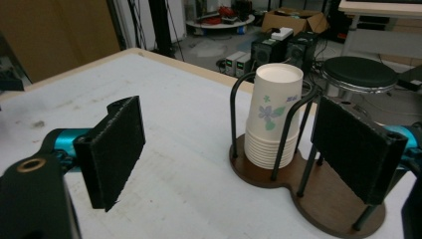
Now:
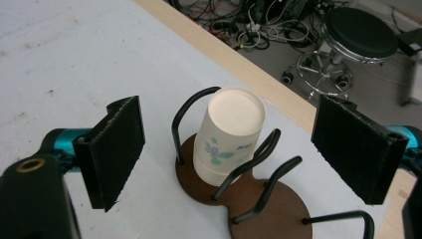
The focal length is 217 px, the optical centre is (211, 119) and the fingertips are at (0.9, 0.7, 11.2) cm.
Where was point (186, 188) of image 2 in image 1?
[244, 175]
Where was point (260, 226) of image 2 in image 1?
[326, 196]
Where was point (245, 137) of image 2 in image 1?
[292, 85]
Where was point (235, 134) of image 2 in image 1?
[285, 82]
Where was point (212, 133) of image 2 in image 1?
[264, 92]
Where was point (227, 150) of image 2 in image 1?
[279, 105]
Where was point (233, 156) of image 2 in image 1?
[284, 112]
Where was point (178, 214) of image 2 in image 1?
[242, 199]
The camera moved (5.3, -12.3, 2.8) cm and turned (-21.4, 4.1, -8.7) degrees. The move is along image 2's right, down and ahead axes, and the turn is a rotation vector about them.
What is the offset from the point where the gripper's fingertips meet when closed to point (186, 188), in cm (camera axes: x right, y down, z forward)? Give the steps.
Same point in image 1: (244, 175)
Lens distortion: small
With the camera's turn undone = (244, 175) rotated by (21.4, -4.1, 8.7) degrees = (225, 96)
Shift in y = 96 - 188 = -92 px
Pixels from centre = 96 - 119 = -23 px
Depth = (focal length * move down - pixels from centre * move ahead) / shift = (217 * (-12.3) - (-23) * 2.8) / (-92) = (-2669.1 - (-64.4)) / (-92) = -2604.7 / (-92) = 28.3 cm
Right of the camera = (x - centre x) * depth / focal length = (186 - 211) * 28.3 / 217 = -3.3 cm
Down from the camera = (y - centre y) * depth / focal length = (188 - 119) * 28.3 / 217 = 9.0 cm
From the fingertips = (right, down, depth) - fingertips = (-3.3, 9.0, 28.3) - (0.9, 0.7, 11.2) = (-4.2, 8.3, 17.1) cm
Is that point where the fingertips would close? no
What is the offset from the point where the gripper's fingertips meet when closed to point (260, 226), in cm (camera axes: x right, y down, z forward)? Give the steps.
Same point in image 1: (326, 196)
Lens distortion: small
With the camera's turn undone = (326, 196) rotated by (21.4, -4.1, 8.7) degrees = (294, 125)
Shift in y = 125 - 226 = -101 px
Pixels from centre = 125 - 119 = 6 px
Depth = (focal length * move down - pixels from centre * move ahead) / shift = (217 * (-12.3) - 6 * 2.8) / (-101) = (-2669.1 - 16.8) / (-101) = -2685.9 / (-101) = 26.6 cm
Right of the camera ≈ 6.1 cm
Down from the camera ≈ 13.3 cm
From the fingertips = (right, down, depth) - fingertips = (6.1, 13.3, 26.6) - (0.9, 0.7, 11.2) = (5.2, 12.6, 15.4) cm
Is that point where the fingertips would close? no
